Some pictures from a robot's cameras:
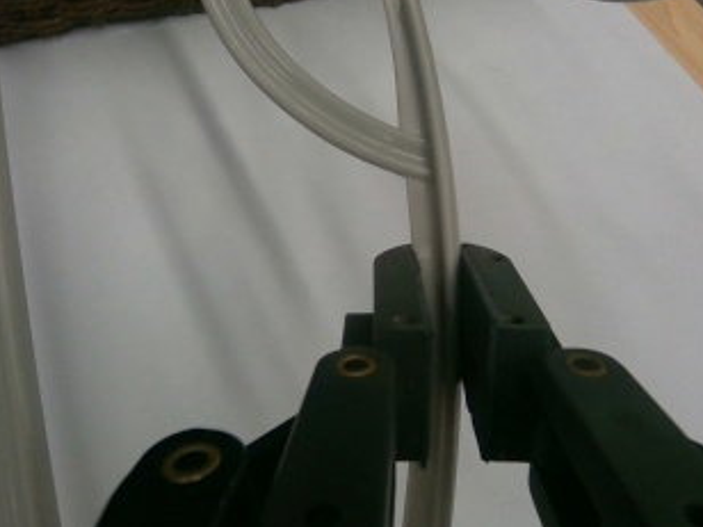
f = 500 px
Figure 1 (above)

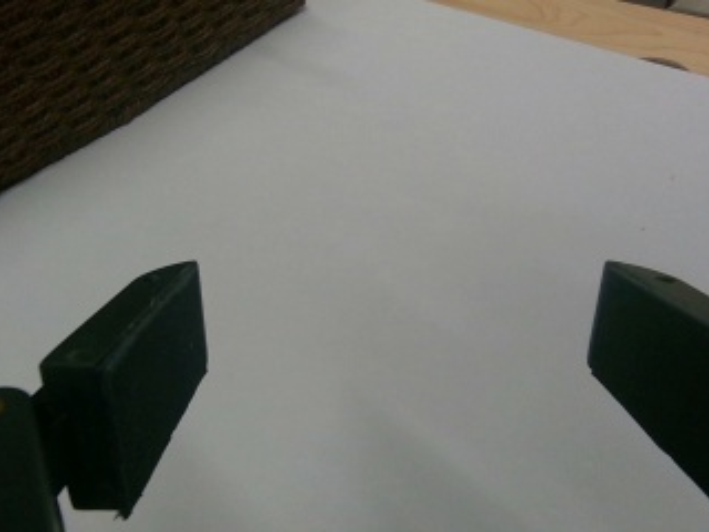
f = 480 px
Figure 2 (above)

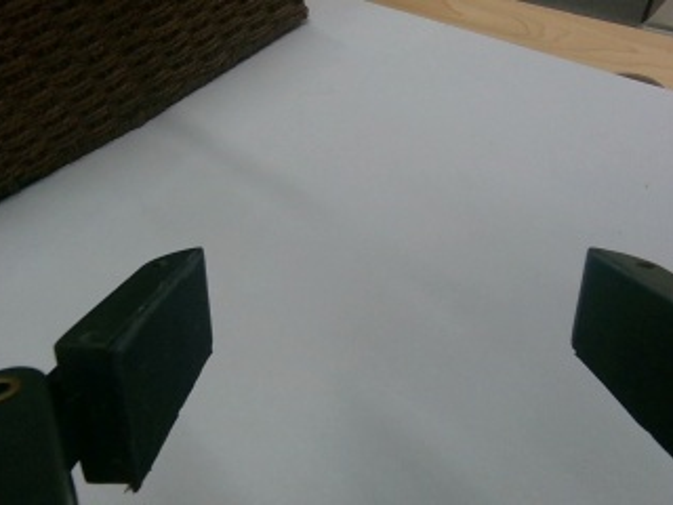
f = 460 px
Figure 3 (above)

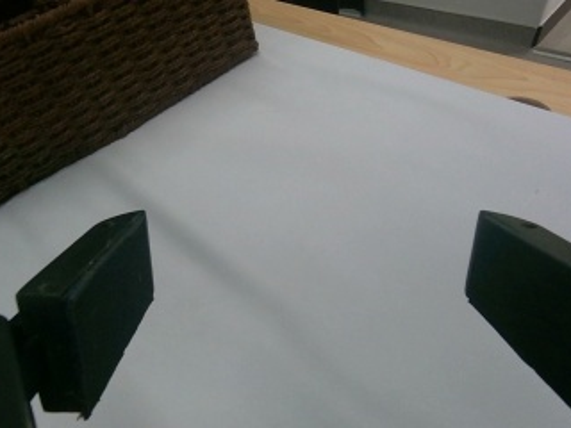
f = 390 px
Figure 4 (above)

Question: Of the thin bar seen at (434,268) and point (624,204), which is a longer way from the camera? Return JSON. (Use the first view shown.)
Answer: {"value": "point (624,204)"}

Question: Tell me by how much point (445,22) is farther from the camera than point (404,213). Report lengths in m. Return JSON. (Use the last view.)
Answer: {"value_m": 1.380}

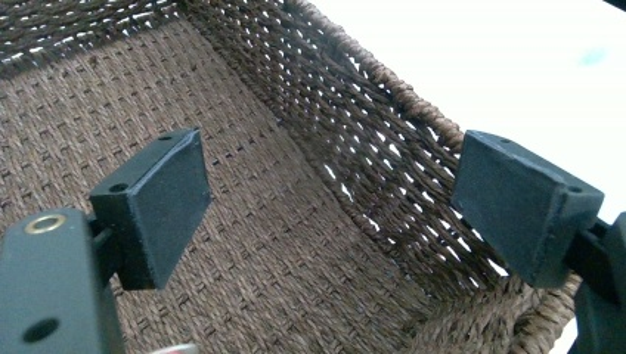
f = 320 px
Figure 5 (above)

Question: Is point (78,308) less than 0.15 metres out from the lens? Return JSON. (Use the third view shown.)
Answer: {"value": false}

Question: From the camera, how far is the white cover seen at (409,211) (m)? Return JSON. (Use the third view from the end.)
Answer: {"value_m": 0.269}

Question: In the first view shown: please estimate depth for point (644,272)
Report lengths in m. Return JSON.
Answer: {"value_m": 0.255}

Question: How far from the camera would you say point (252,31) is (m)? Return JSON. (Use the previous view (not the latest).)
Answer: {"value_m": 0.425}

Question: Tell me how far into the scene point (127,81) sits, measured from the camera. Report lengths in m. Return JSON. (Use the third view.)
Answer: {"value_m": 0.341}

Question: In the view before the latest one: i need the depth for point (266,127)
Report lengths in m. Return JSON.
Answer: {"value_m": 0.356}

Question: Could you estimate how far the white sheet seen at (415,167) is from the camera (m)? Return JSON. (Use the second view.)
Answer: {"value_m": 0.282}

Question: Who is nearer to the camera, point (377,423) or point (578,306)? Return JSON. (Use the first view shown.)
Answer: {"value": "point (377,423)"}

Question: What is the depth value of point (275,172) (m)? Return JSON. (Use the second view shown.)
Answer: {"value_m": 0.297}

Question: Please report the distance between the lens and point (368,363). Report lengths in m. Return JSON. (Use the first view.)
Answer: {"value_m": 0.073}

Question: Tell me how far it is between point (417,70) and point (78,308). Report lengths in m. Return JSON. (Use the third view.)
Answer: {"value_m": 0.285}

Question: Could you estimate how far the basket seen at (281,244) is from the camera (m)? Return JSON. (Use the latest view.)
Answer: {"value_m": 0.222}

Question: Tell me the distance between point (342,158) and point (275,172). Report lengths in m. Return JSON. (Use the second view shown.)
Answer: {"value_m": 0.042}

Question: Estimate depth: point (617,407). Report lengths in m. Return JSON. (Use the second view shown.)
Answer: {"value_m": 0.189}

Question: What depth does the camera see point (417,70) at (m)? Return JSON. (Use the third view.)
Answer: {"value_m": 0.351}

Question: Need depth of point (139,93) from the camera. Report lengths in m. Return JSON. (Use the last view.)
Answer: {"value_m": 0.276}

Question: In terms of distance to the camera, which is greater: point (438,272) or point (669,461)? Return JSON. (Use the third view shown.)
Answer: {"value": "point (438,272)"}

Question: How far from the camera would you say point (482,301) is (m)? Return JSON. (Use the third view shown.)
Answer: {"value_m": 0.226}

